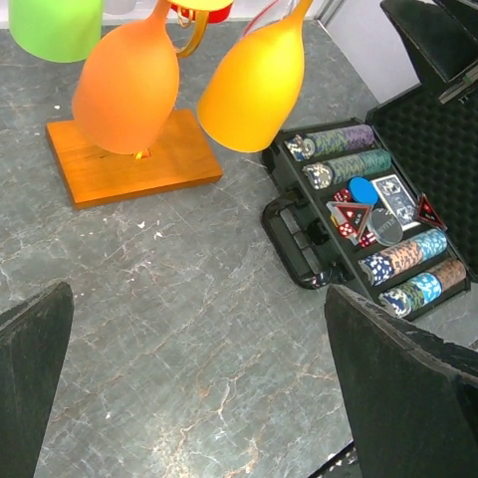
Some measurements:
the green cup approach-axis distance ahead of gripper	29 cm
the green cup horizontal offset from tool tip	12 cm left
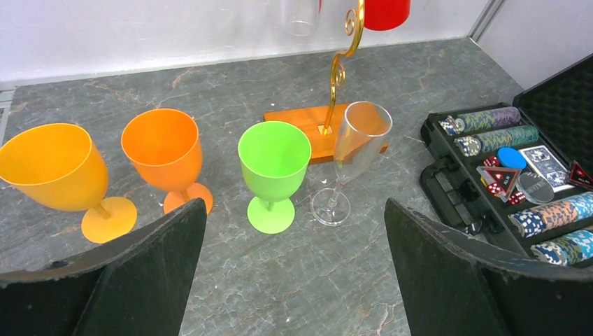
the green cup at pixel column 275, row 145 approach-axis distance ahead of gripper	19 cm
the green cup at pixel column 275, row 145 horizontal offset from tool tip	3 cm left
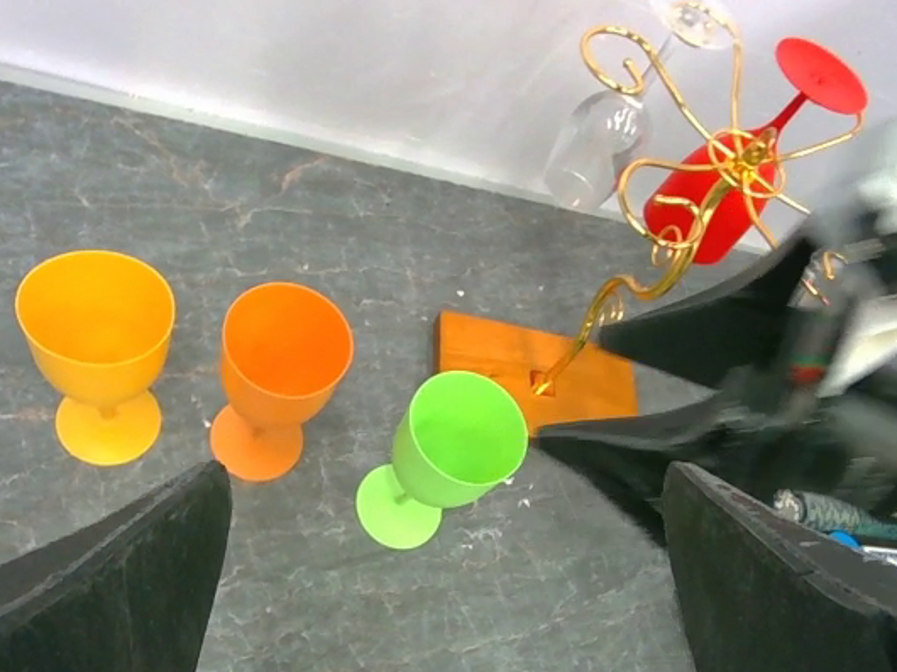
the green cup at pixel column 461, row 439 approach-axis distance ahead of gripper	23 cm
the orange cup at pixel column 286, row 352 horizontal offset from tool tip	12 cm left
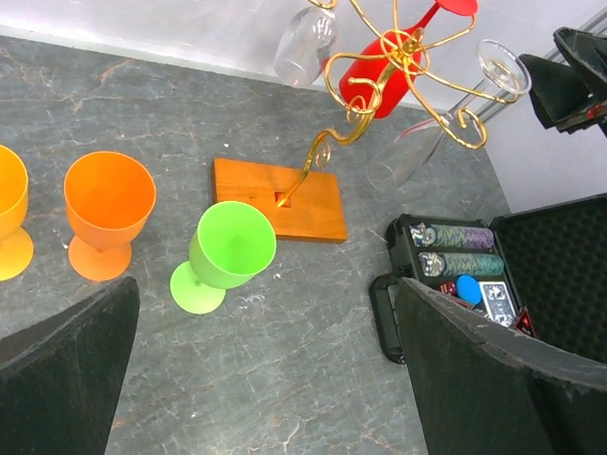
the green cup at pixel column 234, row 240 approach-axis distance ahead of gripper	23 cm
the orange cup at pixel column 110, row 187 horizontal offset from tool tip	17 cm left
